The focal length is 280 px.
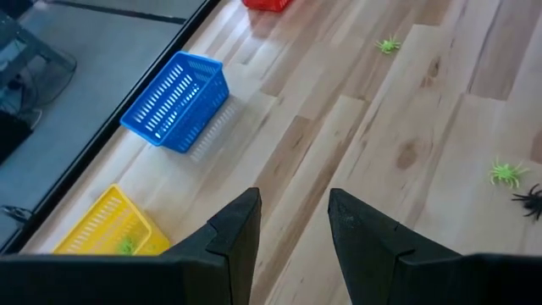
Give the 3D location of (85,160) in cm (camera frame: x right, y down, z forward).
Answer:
(-33.6, 1.1, 48.9)

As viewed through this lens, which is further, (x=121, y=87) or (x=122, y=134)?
(x=121, y=87)

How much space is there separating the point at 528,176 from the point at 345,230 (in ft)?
0.91

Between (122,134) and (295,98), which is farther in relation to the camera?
(122,134)

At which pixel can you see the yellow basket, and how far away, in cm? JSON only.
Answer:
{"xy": [114, 229], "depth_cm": 38.0}

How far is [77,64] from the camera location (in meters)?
2.69

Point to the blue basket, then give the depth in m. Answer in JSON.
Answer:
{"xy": [176, 101], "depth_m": 0.476}

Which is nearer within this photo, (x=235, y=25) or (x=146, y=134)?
(x=146, y=134)

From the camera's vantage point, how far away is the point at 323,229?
0.982 ft

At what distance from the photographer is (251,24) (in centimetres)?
52.1

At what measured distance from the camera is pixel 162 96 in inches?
18.06

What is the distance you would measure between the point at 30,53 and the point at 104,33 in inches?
27.09

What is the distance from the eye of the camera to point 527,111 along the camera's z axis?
28.3 centimetres

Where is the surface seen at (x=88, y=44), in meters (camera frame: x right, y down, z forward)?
(-1.919, -1.147, 2.825)

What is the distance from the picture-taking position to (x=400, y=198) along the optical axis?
0.29 metres

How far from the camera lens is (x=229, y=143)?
15.84 inches

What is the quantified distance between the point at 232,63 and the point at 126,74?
2.20 m

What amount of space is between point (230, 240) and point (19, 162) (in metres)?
3.00

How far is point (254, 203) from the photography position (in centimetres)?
8.8
